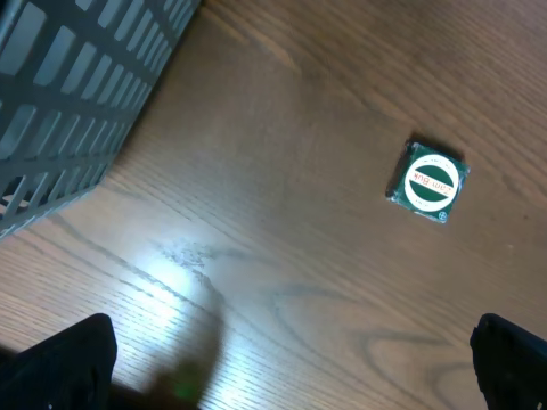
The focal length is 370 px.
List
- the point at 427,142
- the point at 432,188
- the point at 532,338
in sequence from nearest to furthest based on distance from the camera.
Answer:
1. the point at 532,338
2. the point at 432,188
3. the point at 427,142

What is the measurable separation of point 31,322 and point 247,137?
29.0 centimetres

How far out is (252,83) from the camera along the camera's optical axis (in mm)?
365

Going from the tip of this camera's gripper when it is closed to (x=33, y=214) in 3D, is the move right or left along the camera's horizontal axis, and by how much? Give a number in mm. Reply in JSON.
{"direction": "left", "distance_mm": 152}

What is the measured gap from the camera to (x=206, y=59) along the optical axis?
36.0 centimetres

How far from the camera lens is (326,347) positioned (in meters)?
0.401

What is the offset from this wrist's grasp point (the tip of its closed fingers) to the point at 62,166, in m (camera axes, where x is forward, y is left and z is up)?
(0.141, 0.135, 0.058)

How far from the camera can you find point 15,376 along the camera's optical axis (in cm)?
6.5

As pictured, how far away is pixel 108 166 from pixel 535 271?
465mm

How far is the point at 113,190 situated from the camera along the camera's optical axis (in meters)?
0.371

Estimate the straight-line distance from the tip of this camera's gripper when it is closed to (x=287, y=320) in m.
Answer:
0.313

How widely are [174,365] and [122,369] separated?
0.178 feet

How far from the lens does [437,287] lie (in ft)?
1.306

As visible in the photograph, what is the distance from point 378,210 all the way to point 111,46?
28.5 centimetres

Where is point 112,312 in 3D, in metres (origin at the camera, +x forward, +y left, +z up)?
(0.386, 0.165, -0.111)

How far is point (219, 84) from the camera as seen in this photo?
364 millimetres

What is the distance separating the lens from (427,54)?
0.368 m

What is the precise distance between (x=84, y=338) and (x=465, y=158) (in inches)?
15.56

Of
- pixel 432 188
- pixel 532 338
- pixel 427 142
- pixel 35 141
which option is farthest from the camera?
pixel 427 142

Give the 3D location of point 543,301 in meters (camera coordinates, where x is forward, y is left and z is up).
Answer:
(0.406, -0.309, -0.110)

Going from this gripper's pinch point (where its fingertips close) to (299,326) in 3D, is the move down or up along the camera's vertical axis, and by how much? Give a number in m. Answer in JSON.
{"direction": "down", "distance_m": 0.096}

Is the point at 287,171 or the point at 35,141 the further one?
the point at 287,171

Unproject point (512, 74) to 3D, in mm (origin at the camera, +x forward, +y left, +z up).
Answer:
(374, -251, 137)

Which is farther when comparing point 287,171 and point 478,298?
point 478,298

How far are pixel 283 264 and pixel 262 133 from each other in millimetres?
136

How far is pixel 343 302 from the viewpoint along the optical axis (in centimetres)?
39.5

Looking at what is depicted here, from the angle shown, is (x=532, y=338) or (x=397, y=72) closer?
(x=532, y=338)
